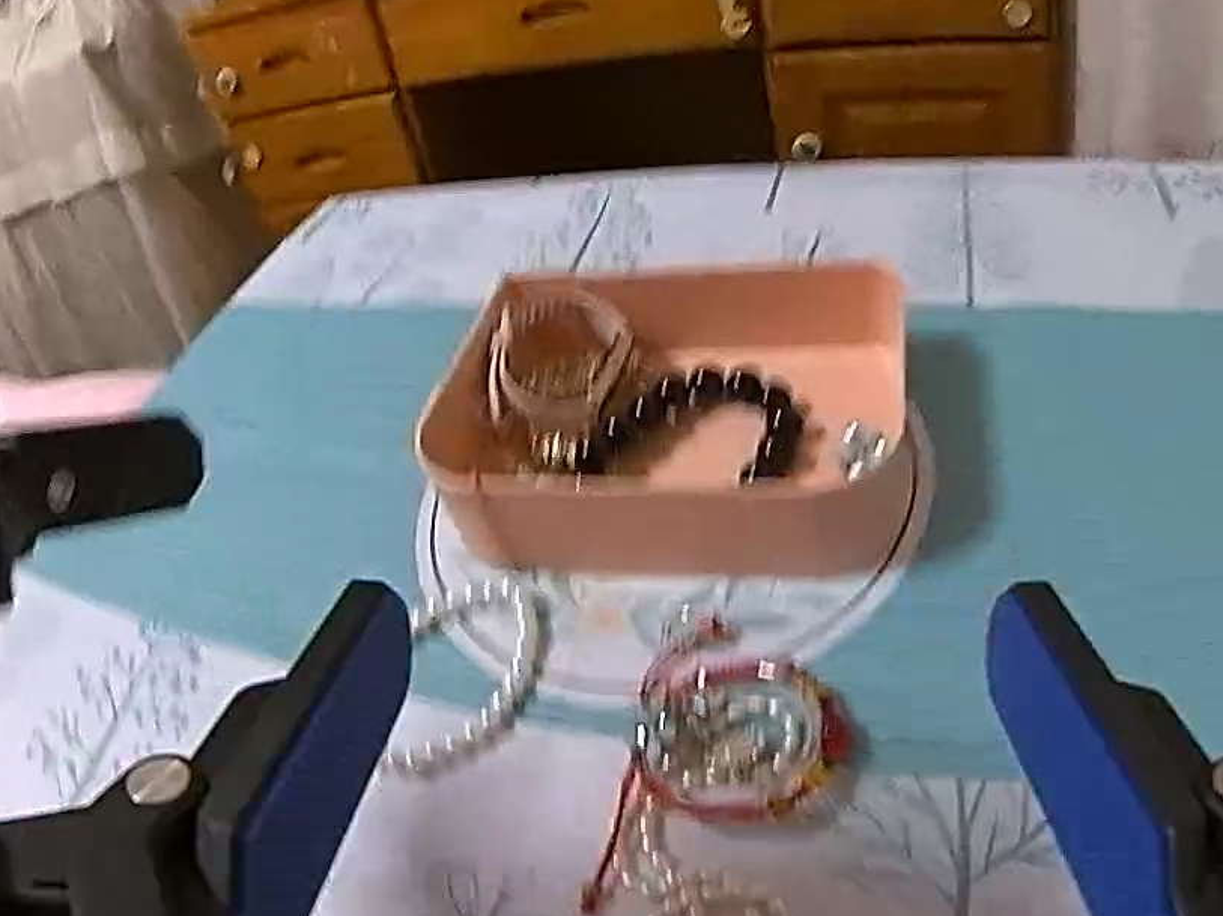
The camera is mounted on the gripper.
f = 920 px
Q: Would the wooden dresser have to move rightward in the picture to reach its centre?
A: No
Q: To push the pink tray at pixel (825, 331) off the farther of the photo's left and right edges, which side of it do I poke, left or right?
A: Right
